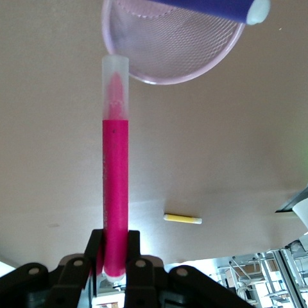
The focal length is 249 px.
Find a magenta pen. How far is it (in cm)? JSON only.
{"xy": [115, 166], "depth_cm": 13.8}
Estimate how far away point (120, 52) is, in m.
0.170
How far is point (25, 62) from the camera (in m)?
0.263
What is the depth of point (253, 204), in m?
0.665
